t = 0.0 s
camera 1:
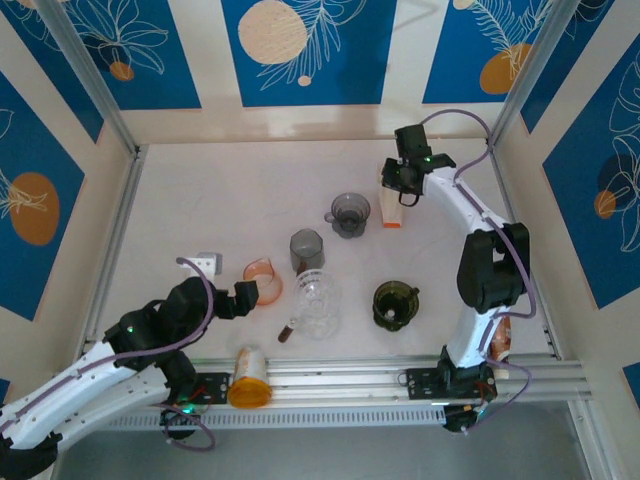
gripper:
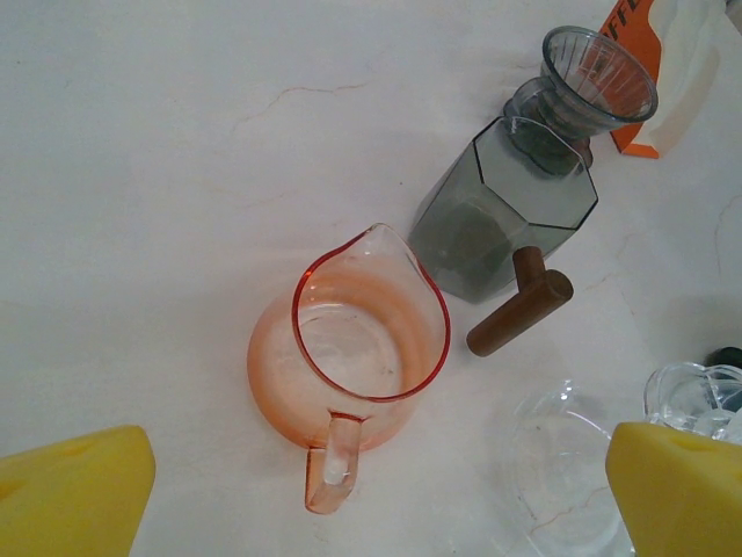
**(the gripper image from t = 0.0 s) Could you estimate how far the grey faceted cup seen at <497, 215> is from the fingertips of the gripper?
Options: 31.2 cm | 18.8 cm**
18.8 cm

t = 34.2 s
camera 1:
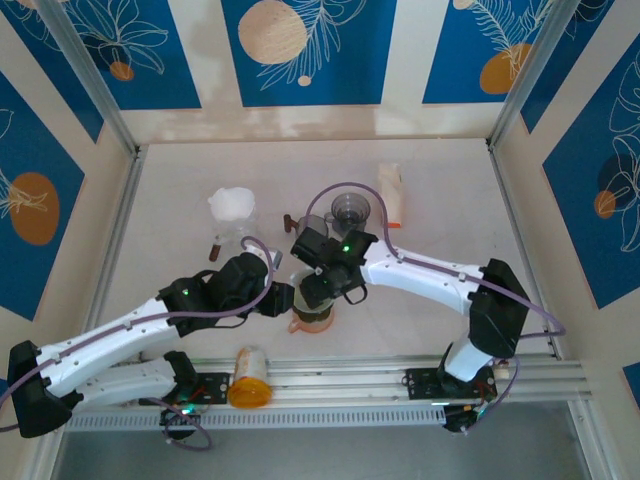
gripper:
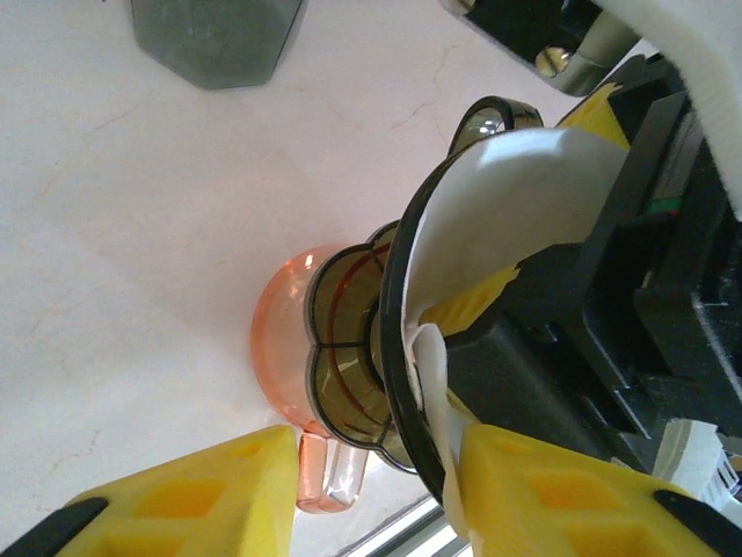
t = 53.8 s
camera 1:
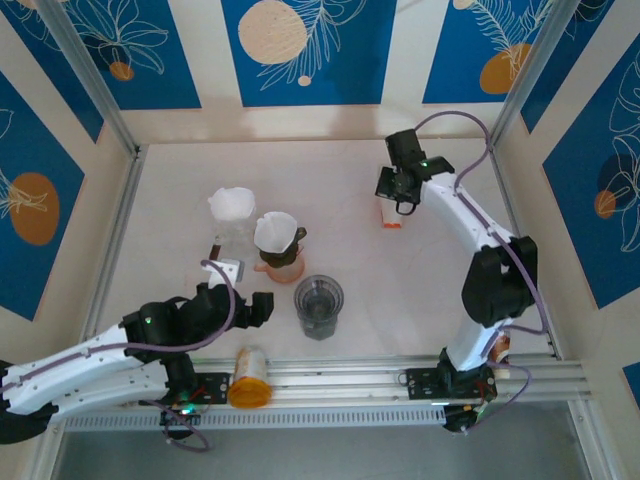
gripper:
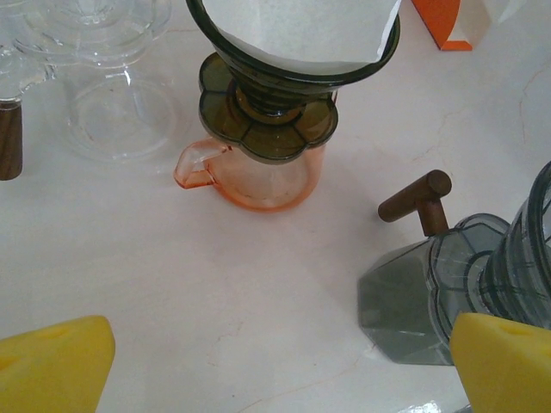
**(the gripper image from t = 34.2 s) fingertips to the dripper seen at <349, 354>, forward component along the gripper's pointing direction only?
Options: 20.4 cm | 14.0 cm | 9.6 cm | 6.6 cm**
6.6 cm

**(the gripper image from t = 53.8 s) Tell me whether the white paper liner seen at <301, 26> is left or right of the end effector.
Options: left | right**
right

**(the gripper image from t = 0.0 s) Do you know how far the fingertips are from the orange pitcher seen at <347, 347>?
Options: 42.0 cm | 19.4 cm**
19.4 cm

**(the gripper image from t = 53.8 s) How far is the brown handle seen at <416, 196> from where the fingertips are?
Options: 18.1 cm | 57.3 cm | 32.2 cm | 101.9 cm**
18.1 cm

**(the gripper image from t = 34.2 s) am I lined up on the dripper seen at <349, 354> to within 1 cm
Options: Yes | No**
No

